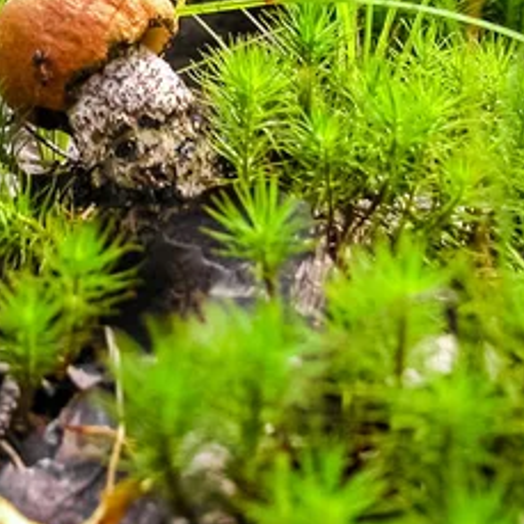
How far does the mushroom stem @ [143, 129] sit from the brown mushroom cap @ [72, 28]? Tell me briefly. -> approx 36 mm
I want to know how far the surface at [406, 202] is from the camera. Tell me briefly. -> Depth: 440 mm.
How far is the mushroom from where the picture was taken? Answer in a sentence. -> It's roughly 464 mm from the lens.
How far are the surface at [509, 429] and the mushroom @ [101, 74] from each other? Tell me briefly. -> ~167 mm
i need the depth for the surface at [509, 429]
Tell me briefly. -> Close to 354 mm.
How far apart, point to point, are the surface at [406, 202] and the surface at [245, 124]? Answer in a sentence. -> It's about 54 mm.
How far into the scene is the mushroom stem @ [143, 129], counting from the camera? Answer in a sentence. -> It's about 456 mm away.
